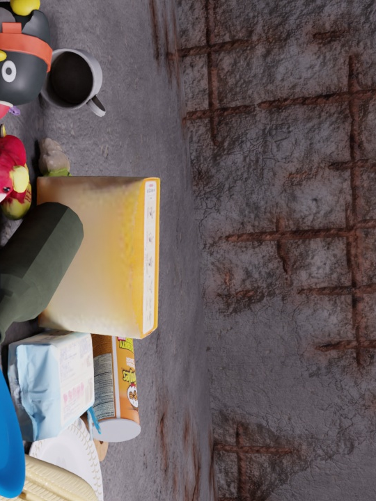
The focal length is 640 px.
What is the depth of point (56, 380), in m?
0.755
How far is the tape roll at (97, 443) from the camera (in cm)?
102.5
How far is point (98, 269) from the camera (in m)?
0.759
